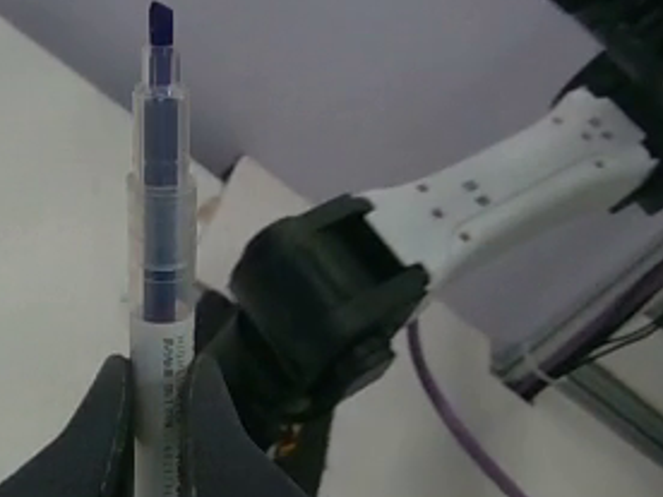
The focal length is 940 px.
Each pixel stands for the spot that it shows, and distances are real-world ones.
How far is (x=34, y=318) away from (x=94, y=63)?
311 mm

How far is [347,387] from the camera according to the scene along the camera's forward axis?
1.504 feet

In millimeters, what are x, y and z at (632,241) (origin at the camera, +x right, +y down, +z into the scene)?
(234, -5, 772)

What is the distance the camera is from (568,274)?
798 millimetres

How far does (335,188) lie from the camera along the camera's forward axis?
780 mm

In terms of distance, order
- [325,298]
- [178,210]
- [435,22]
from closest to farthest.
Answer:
[178,210], [325,298], [435,22]

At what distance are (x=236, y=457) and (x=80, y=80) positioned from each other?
65.2 centimetres

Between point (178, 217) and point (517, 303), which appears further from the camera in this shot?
point (517, 303)

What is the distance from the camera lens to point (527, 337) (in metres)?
0.81

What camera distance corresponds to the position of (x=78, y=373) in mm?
491

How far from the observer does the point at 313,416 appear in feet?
1.62

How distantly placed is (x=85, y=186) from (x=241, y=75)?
0.18 metres

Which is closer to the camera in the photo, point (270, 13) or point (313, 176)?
point (270, 13)

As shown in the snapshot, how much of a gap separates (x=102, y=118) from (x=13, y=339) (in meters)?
0.26

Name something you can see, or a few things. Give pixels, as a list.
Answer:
- thin clear pen (157, 262)

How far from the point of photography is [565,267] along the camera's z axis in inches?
31.29

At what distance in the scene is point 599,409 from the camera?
90.3 cm

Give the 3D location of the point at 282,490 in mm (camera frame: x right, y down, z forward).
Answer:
(-5, 24, 94)
